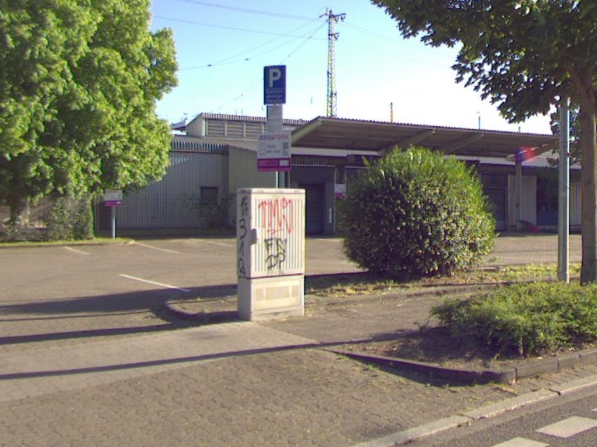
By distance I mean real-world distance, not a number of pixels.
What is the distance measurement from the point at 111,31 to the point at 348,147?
1279 cm

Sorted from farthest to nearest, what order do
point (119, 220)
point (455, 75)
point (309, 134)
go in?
point (119, 220), point (309, 134), point (455, 75)

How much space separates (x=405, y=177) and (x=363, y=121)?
21314 mm

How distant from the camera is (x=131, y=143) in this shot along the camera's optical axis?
1149 inches

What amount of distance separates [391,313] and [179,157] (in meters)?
31.4

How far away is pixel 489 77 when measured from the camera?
8327mm

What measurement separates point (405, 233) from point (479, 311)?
425 centimetres

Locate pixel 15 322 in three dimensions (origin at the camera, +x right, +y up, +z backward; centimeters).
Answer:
(-321, -109, -908)

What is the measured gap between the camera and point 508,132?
36.9 meters

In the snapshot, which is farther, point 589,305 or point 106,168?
point 106,168

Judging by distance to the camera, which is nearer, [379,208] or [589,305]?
[589,305]

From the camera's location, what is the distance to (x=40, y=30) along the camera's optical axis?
2592 cm

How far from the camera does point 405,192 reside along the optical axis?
1136 cm

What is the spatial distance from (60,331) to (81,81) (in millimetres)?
21194

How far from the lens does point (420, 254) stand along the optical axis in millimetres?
11878

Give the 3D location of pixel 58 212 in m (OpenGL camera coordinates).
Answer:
(-8.43, 0.39, -27.82)

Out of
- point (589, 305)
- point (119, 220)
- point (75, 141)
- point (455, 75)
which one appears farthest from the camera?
point (119, 220)

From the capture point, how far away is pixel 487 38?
7.33 meters

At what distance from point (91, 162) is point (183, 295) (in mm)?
18460

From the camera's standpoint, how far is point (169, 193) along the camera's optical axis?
39002mm

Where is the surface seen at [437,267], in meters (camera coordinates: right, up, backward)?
(2.26, -0.69, -11.78)

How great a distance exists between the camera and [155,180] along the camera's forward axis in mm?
38716

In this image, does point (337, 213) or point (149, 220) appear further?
point (149, 220)
